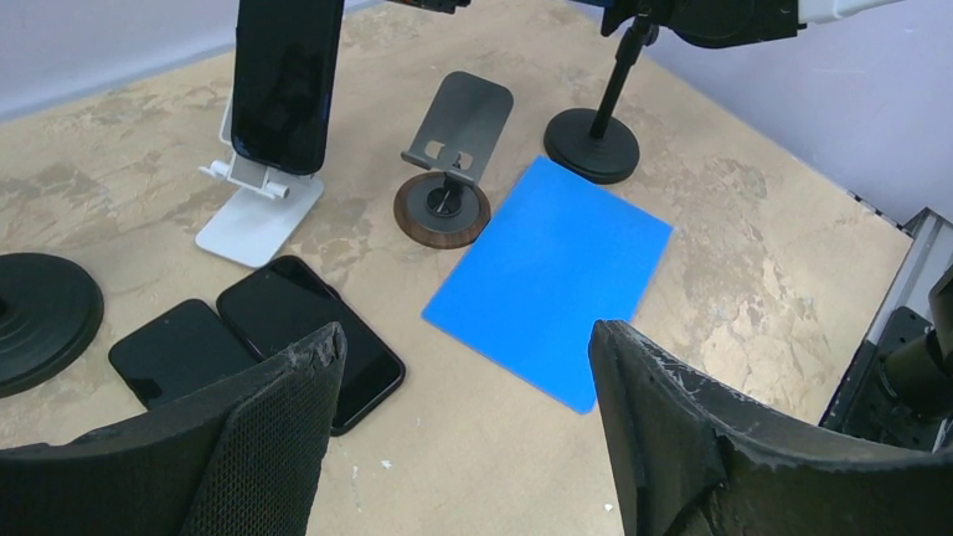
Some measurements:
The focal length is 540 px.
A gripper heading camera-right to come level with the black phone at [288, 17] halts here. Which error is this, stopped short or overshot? overshot
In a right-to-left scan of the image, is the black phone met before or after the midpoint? after
